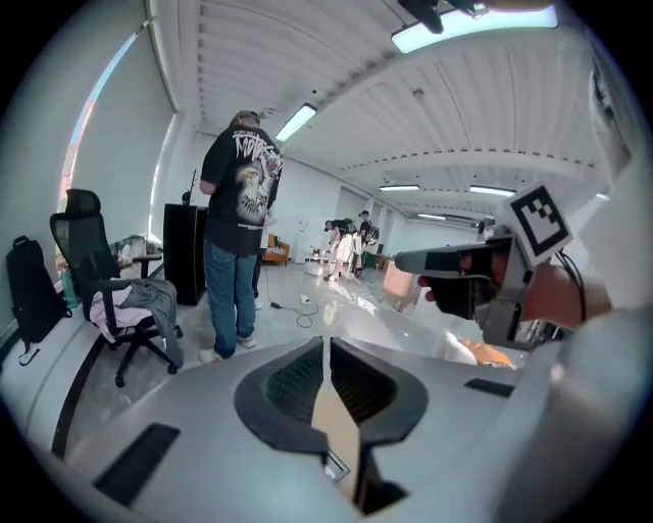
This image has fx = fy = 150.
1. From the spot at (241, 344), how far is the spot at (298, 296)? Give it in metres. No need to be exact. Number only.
1.2
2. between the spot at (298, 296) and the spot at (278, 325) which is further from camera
spot at (298, 296)
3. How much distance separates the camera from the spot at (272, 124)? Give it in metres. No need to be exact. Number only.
2.4
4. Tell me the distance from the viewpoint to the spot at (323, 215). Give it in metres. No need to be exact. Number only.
4.5
